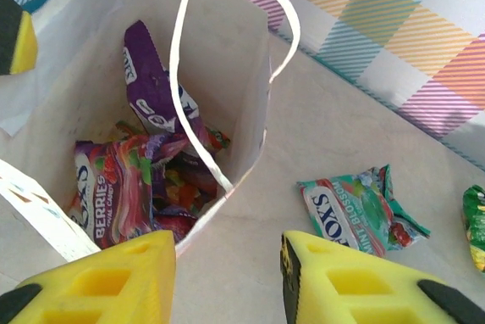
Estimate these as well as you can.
**Question:** Verify: TCP axis passes within 10 mm of the bag at [243, 79]. Yes or no?
**Answer:** no

**Question:** Verify: TCP axis passes within 30 mm of the purple packet at [146, 79]. Yes or no?
**Answer:** no

**Question:** From the wrist camera, does the teal snack at [358, 210] show up left or right of the gripper?
**Answer:** right

**Question:** Looking down the gripper's axis, how far ahead of the tips is the purple packet at [146, 79] in mm? Leave out the unit.
**Answer:** 216

